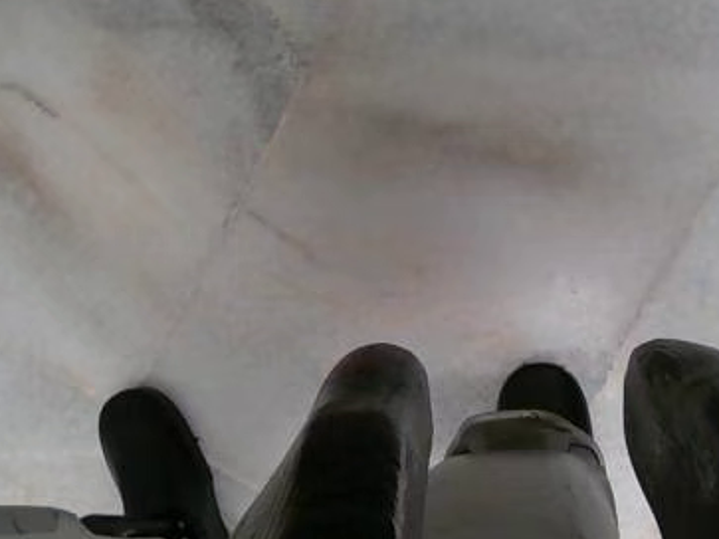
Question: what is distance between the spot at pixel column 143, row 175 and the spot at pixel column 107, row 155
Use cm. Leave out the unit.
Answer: 3.6

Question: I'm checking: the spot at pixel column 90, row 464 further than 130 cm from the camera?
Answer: no

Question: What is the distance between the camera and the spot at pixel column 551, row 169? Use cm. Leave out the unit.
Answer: 62.1

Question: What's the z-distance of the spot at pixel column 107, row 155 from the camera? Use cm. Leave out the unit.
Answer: 69.6

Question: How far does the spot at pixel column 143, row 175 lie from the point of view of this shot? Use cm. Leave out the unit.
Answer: 68.8

